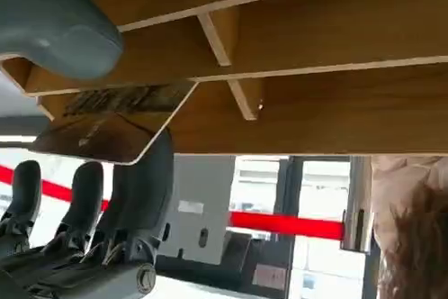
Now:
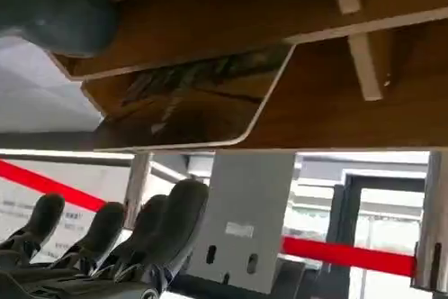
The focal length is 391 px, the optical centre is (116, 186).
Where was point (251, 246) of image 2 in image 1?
[201, 222]
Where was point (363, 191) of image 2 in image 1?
[305, 164]
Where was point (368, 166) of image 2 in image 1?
hidden
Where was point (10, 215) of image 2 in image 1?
out of view
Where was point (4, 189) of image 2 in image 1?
out of view
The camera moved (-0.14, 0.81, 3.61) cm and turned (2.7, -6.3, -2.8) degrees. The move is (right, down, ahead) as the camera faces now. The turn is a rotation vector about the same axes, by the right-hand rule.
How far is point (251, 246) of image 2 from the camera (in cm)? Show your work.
In image 1: (201, 222)
Lens distortion: small
Without the rotation = (201, 222) rotated by (-2.7, 6.3, 2.8) degrees = (246, 247)
Disparity in x = 246 − 251 = -5 px, too small to triangulate
Depth by eye ≈ 94.0 cm
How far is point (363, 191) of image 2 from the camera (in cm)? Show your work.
In image 1: (305, 164)
Lens distortion: small
Without the rotation = (305, 164) rotated by (-2.7, 6.3, 2.8) degrees = (361, 193)
Disparity in x = 361 − 363 = -2 px, too small to triangulate
Depth by eye ≈ 321.0 cm
